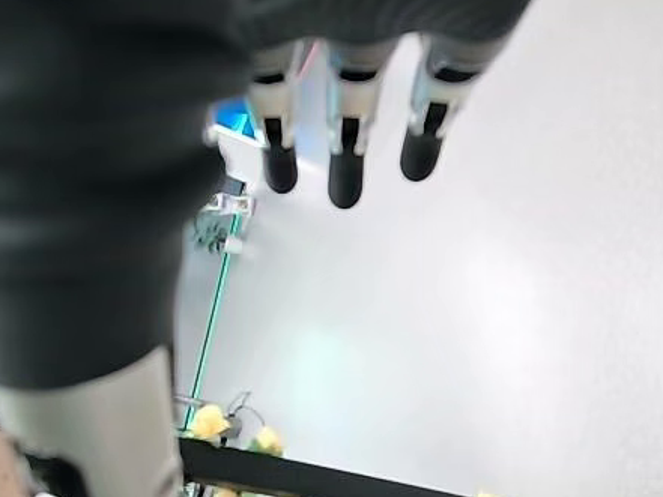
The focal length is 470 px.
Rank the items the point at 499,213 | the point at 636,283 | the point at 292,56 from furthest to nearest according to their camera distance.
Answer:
the point at 499,213 > the point at 636,283 > the point at 292,56

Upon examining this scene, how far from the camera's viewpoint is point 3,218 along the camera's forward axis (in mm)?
57

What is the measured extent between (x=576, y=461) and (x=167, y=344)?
34.23 inches

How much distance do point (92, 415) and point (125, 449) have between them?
0.012m

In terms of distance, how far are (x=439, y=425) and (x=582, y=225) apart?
0.501 meters

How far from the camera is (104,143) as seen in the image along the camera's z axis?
0.191 ft

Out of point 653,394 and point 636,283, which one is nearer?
point 653,394

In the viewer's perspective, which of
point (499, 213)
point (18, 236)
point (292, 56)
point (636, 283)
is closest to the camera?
point (18, 236)

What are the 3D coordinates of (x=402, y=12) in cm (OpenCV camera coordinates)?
(1.1, -3.8, 8.5)

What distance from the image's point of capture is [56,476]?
0.080m

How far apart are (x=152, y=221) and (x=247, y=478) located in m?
0.459

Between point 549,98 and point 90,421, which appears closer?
point 90,421

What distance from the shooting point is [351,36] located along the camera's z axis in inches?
3.51

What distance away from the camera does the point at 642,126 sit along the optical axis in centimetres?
93.6

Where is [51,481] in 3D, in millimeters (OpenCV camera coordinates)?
(-53, 44, 81)

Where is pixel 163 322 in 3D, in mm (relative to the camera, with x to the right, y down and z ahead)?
(-29, 13, 79)

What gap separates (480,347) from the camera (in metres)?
1.042

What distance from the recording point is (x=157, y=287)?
73 millimetres

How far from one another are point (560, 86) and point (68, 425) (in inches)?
50.33

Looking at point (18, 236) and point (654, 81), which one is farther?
point (654, 81)

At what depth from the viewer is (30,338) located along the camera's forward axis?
66mm

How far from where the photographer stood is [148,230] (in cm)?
6.6

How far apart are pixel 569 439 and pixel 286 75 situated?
0.849m
